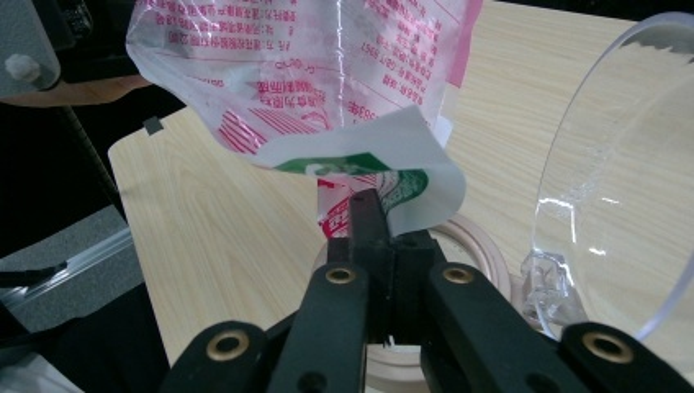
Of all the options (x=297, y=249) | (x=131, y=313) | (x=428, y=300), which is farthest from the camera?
(x=131, y=313)

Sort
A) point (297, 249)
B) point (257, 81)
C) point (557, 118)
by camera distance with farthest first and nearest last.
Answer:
point (557, 118) > point (297, 249) > point (257, 81)

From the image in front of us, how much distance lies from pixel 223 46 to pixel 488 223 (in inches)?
8.43

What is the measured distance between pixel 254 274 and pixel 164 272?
8.4 cm

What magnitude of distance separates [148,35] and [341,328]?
121 mm

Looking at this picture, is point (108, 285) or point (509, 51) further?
point (108, 285)

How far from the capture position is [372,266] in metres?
0.081

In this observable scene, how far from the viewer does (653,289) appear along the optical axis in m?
0.207

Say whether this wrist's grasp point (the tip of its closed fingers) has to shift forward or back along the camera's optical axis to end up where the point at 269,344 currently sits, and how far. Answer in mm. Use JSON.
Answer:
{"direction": "back", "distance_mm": 52}

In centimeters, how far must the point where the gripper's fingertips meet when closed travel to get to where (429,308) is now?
4.1

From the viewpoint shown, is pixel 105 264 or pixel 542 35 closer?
pixel 542 35

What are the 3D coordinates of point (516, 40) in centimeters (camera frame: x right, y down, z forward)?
(21.6, -19.9, 44.5)

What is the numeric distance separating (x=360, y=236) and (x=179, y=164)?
1.239 ft

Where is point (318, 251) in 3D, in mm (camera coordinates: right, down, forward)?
(-21, 42, 276)

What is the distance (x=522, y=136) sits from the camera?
32.0 centimetres

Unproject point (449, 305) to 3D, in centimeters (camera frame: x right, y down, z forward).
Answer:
(1.9, 2.0, 6.6)

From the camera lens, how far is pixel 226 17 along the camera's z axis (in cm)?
13.1

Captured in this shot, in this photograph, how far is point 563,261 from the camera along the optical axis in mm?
119

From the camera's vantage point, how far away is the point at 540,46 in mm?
423

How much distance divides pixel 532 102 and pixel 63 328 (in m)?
0.533

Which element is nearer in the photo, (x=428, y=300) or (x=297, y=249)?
(x=428, y=300)

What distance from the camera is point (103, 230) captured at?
1.327 metres

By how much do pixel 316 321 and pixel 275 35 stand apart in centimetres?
11.5

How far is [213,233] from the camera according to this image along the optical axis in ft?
1.035

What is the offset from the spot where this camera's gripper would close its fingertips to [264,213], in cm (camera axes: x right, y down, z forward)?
(-8.2, 0.6, 20.8)

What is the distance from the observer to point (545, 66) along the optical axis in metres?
0.391

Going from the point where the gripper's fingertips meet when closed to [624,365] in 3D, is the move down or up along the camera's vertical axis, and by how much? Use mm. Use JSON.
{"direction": "down", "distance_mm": 17}
